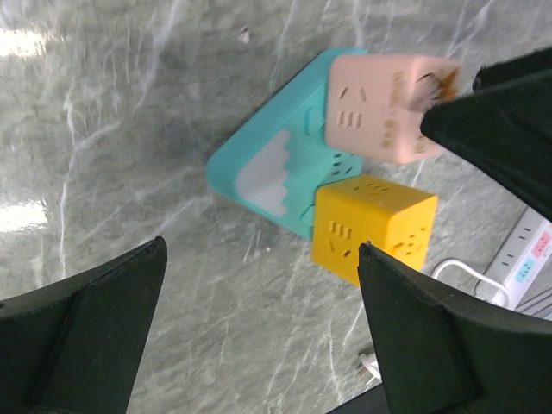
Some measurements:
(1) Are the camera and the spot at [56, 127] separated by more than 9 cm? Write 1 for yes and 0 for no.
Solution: 1
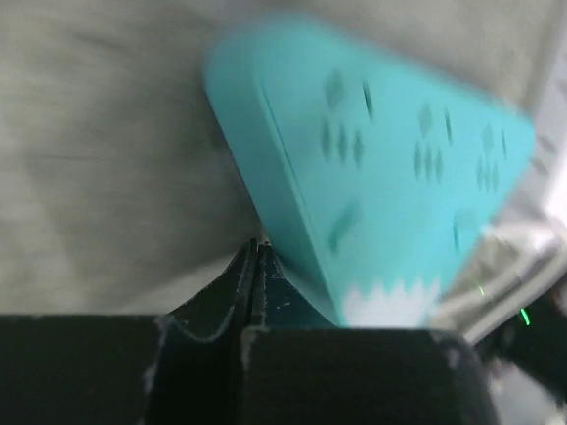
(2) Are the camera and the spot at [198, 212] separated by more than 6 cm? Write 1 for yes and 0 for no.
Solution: 1
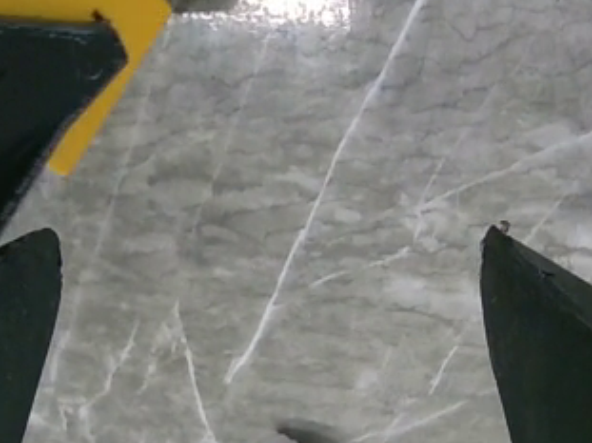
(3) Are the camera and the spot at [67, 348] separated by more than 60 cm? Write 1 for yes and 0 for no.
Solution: 0
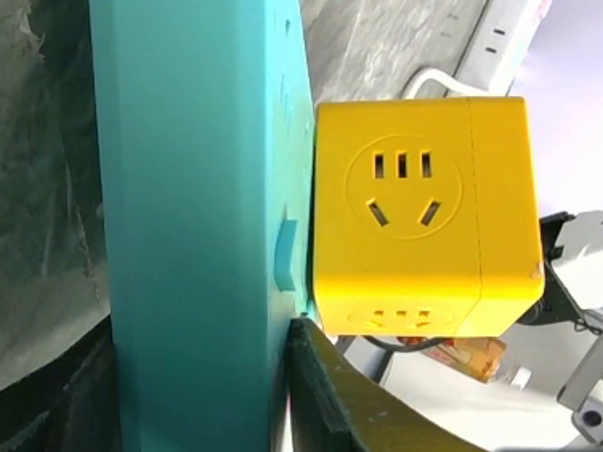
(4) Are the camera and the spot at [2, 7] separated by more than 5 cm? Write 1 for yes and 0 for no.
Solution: 1
